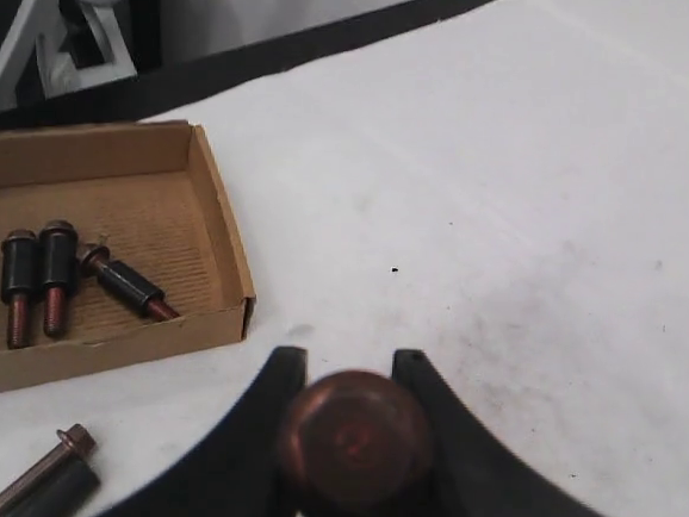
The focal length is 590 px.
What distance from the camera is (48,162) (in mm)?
380

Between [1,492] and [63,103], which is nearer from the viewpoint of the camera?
[1,492]

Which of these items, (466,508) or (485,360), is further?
(485,360)

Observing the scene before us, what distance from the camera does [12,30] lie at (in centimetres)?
60.5

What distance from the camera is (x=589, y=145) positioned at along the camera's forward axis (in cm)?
53.9

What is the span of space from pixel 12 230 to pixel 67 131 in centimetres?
7.0

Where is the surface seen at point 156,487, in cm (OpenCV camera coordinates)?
(-2.2, 2.7, 7.0)

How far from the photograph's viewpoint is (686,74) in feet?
2.164

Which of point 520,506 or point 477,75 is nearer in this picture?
point 520,506

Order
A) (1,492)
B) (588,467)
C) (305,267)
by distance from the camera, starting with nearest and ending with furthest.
(1,492), (588,467), (305,267)

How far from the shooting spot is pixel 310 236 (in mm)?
400

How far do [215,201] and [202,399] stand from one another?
0.389 feet

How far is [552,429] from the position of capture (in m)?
0.335

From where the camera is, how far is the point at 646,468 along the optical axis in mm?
329

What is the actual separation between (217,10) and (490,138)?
926mm

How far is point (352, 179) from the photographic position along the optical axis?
44.8 centimetres

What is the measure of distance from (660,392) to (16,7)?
67.8 centimetres

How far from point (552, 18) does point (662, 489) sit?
582 millimetres

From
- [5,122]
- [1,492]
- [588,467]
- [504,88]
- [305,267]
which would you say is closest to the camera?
[1,492]

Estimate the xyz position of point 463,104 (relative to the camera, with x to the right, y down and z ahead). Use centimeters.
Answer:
(11.2, -14.6, 55.1)

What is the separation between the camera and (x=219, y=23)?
1254 millimetres

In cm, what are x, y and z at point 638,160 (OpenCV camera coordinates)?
(26.6, -8.9, 53.5)

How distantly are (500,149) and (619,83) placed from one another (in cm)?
22.1
